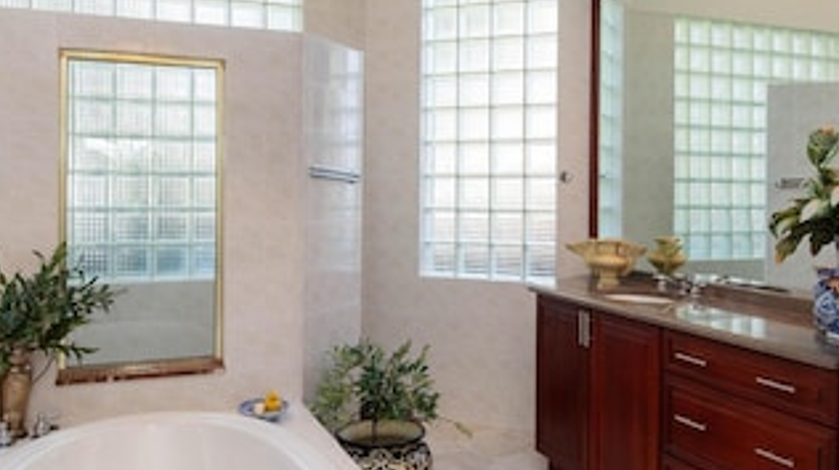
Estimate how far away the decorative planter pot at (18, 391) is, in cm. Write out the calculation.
Edge pixels: (25, 354), (13, 439)
Actual size ≈ 30.8 cm
Size in the image = √((25 − 13)² + (439 − 354)²) = 86 px
Focal length ≈ 760 px
Depth = focal length × actual size / size in the image = 760 × 30.8 / 86 = 272.2 cm
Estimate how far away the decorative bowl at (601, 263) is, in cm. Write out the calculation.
Edge pixels: (568, 250), (645, 250)
Actual size ≈ 35.7 cm
Size in the image = 645 − 568 = 77 px
Depth = focal length × actual size / size in the image = 760 × 35.7 / 77 = 352.4 cm
